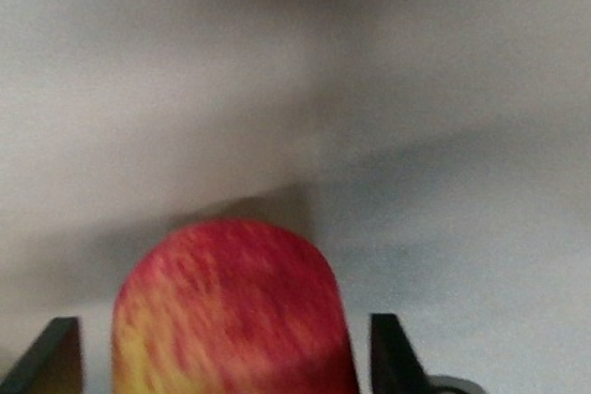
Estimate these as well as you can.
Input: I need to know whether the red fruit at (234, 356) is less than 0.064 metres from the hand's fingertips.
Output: yes
